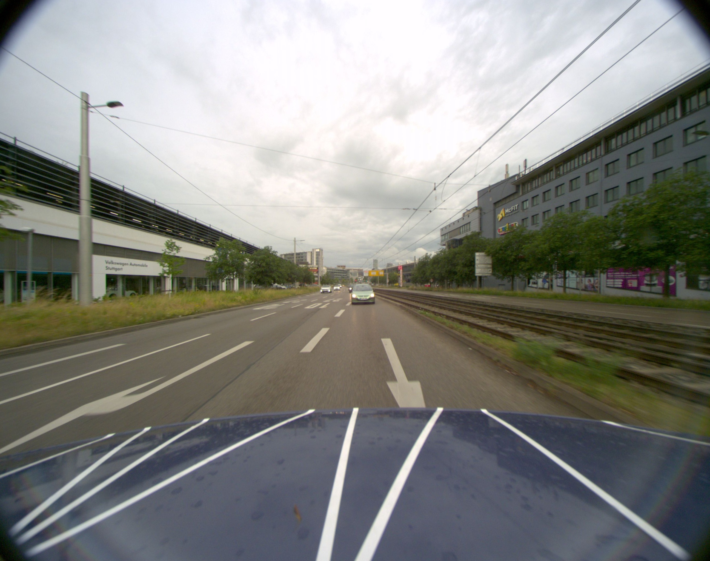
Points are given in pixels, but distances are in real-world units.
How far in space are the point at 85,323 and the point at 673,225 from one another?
32.8 meters

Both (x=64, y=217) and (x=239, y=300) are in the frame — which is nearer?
(x=239, y=300)

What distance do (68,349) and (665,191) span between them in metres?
34.9

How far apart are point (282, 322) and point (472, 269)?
39786 mm

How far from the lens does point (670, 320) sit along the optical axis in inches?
427

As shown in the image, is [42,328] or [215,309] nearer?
[42,328]

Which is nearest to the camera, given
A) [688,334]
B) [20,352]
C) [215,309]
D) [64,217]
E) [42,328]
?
[20,352]

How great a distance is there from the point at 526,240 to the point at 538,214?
58.1 feet

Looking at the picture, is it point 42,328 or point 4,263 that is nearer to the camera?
point 42,328

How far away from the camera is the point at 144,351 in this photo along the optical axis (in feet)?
22.3

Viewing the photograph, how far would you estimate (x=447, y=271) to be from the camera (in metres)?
51.9

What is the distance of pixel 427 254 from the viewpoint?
2744 inches

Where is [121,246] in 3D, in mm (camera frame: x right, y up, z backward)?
(-25502, 3964, -27039)

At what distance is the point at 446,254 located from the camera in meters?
53.4

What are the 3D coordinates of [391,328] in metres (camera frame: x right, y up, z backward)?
(1.27, -1.63, -8.99)

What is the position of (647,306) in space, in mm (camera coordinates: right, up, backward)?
(19601, -1524, -16780)

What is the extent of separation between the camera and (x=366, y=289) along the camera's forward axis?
20.9m

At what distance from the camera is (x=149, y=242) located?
31.7 m

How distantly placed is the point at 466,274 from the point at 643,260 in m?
25.5

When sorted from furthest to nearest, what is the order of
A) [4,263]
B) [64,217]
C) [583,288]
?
[583,288]
[64,217]
[4,263]

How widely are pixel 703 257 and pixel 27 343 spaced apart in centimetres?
3253

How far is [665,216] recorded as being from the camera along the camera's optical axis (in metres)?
17.4

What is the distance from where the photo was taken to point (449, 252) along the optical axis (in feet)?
175
